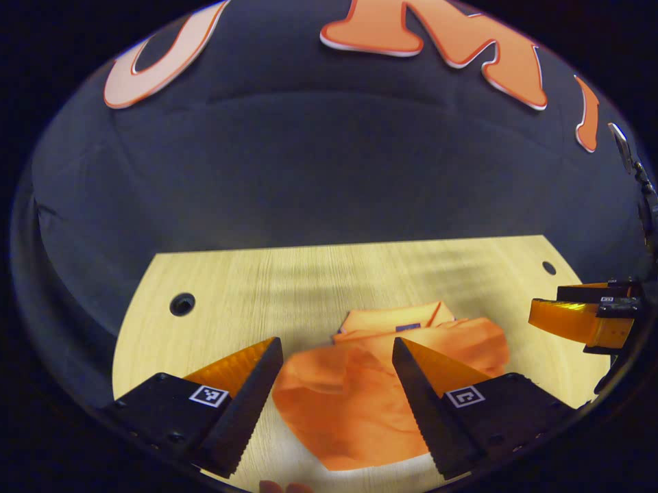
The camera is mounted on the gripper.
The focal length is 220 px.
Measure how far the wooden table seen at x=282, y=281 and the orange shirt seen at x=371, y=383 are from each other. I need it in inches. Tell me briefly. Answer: About 10.1 in apart.
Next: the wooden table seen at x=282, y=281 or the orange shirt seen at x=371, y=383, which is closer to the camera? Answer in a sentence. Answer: The orange shirt sits closer.
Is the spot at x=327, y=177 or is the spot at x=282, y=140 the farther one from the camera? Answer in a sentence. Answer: The farther one is the spot at x=327, y=177.
